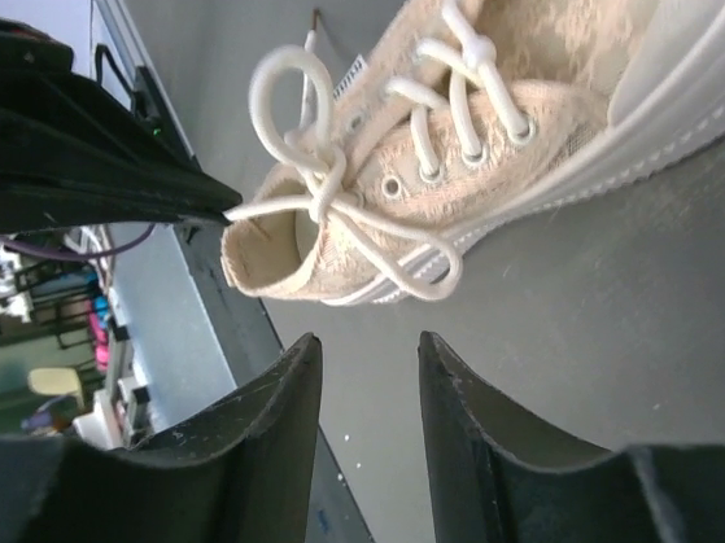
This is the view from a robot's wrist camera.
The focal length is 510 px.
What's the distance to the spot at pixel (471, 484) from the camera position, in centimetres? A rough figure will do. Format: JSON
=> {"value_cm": 7}
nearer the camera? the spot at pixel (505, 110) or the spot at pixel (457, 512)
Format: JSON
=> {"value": "spot at pixel (457, 512)"}
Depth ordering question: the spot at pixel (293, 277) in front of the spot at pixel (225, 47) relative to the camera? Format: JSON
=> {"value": true}
